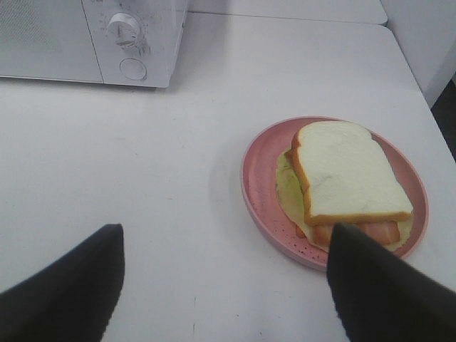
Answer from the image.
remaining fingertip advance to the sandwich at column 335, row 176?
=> Roughly 9.8 in
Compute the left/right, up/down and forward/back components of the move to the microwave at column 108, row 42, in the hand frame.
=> 5.7 in to the left, 1.9 in up and 15.1 in forward
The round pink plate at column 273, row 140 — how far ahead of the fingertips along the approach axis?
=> Roughly 13.1 in
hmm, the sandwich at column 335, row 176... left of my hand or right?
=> Right
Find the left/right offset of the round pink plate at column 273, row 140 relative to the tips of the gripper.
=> 2.6 in to the right
